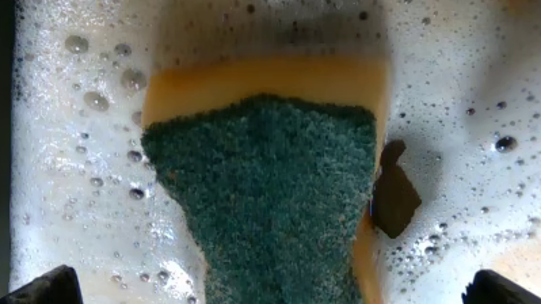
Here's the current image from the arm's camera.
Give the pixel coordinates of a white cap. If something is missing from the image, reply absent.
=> absent
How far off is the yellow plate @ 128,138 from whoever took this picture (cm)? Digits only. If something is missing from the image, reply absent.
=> absent
Work out how far the surface at 113,71 is from the sponge @ 263,197. (in cm) Digits only. If something is missing from the image, reply absent.
=> 4.9
The surface at 41,291 is how far from the surface at 30,224 (cm)? Digits only.
=> 6.4
Checking: how far is the surface at 345,76 from my camera right now (cm)? Digits only.
=> 9.6
